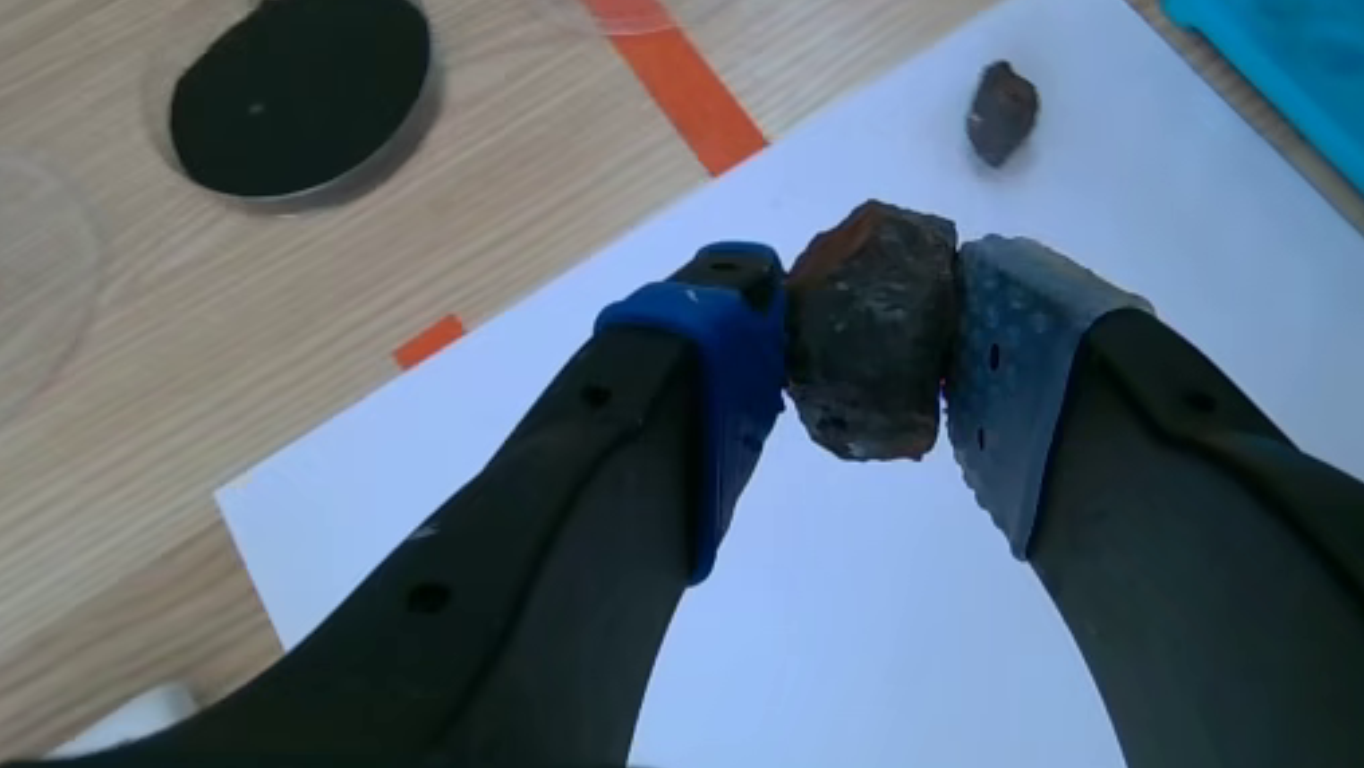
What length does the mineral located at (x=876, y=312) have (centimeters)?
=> 4 cm.
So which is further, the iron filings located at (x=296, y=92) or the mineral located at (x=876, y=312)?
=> The iron filings.
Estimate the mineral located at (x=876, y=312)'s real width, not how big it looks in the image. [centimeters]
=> 2 cm.
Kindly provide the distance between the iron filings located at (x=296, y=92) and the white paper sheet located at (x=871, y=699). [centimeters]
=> 24 cm.
